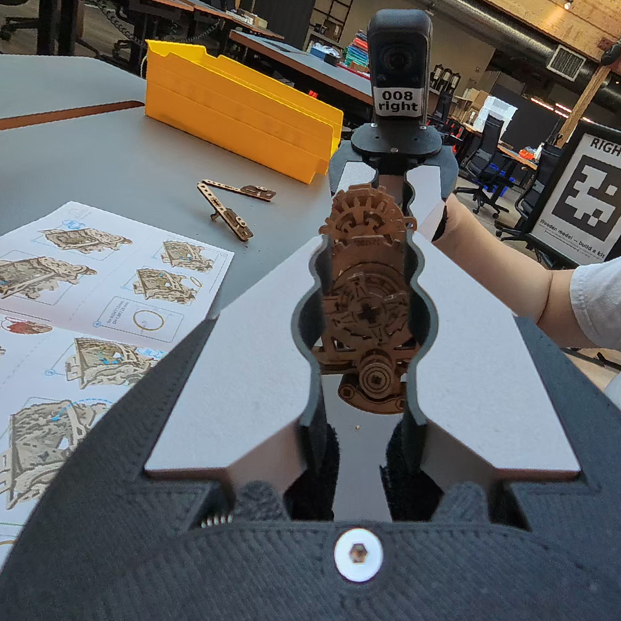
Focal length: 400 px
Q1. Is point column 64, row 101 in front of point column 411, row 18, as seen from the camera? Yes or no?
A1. No.

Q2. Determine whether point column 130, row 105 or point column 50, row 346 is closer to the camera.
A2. point column 50, row 346

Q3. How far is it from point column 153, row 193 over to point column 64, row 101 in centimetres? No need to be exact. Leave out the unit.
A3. 24

